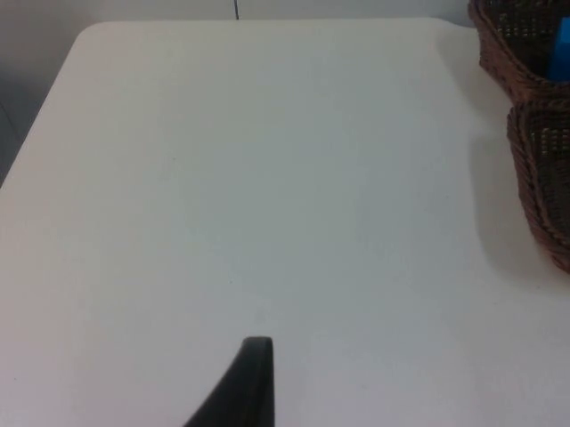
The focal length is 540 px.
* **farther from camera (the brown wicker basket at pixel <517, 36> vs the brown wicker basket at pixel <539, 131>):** the brown wicker basket at pixel <517, 36>
